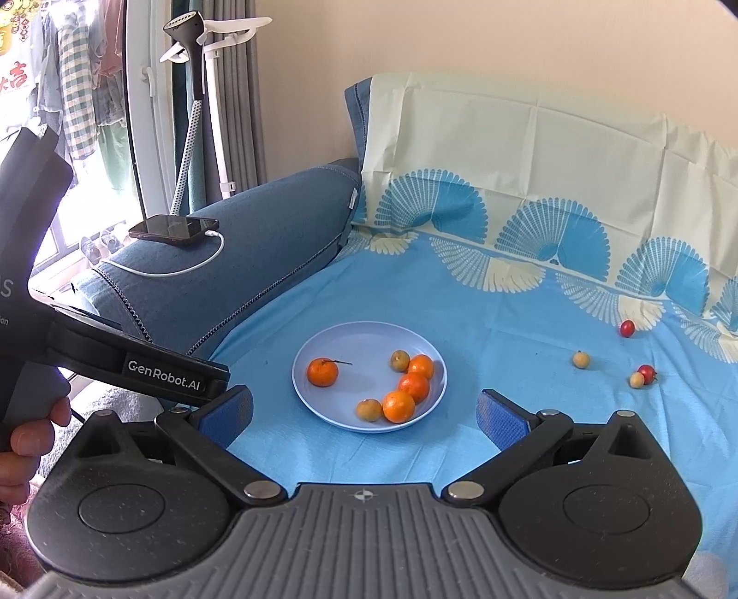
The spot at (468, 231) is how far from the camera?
0.729 m
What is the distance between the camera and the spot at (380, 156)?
0.735 m
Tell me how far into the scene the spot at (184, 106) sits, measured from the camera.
0.783 m
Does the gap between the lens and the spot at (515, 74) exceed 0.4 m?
yep
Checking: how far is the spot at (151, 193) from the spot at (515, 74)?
1.179 m
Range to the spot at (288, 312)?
0.563 m
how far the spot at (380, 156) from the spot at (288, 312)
0.424 m
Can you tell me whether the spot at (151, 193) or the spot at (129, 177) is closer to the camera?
the spot at (151, 193)
